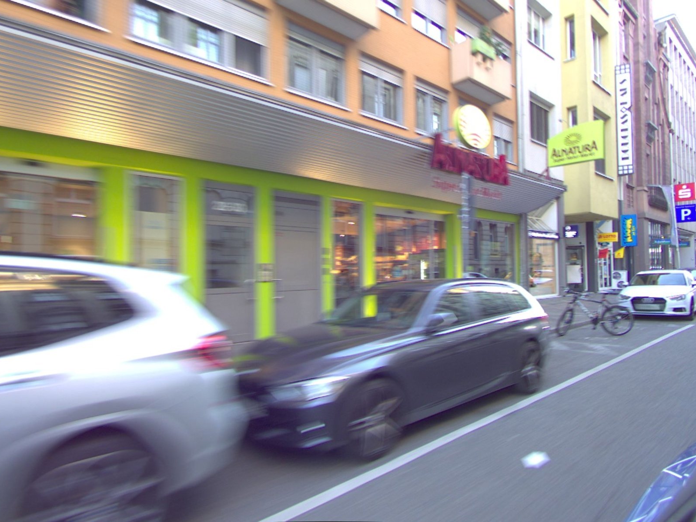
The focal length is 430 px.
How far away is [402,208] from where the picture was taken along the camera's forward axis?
11810 millimetres

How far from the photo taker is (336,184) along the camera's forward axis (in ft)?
32.0

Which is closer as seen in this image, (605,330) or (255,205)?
(255,205)

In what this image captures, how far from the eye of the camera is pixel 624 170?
2313cm

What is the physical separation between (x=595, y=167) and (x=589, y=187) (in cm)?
93

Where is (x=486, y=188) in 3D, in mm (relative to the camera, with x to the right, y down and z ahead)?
(3477, -1767, 10988)

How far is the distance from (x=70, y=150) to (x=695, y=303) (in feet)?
49.7

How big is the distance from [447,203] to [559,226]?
823 cm

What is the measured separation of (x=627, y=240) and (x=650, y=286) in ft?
38.1

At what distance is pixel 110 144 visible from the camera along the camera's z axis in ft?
21.5

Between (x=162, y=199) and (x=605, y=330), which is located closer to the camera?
(x=162, y=199)

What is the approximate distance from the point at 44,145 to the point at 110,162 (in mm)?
873

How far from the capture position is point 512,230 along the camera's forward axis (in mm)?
15846

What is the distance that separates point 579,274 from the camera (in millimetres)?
21342

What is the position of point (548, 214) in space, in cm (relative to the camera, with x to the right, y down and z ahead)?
(852, -190, 1874)

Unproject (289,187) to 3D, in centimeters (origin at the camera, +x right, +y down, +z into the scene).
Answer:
(-122, -146, 888)

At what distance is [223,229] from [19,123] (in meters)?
4.45

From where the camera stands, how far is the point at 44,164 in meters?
6.19

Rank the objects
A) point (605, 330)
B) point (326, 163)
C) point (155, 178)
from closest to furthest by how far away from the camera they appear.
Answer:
point (155, 178)
point (326, 163)
point (605, 330)

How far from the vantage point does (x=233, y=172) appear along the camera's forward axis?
8.02 m

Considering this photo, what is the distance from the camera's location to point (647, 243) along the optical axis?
2587 centimetres

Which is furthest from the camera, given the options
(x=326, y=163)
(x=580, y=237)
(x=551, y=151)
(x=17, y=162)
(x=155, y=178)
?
(x=580, y=237)

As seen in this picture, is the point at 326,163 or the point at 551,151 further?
the point at 551,151
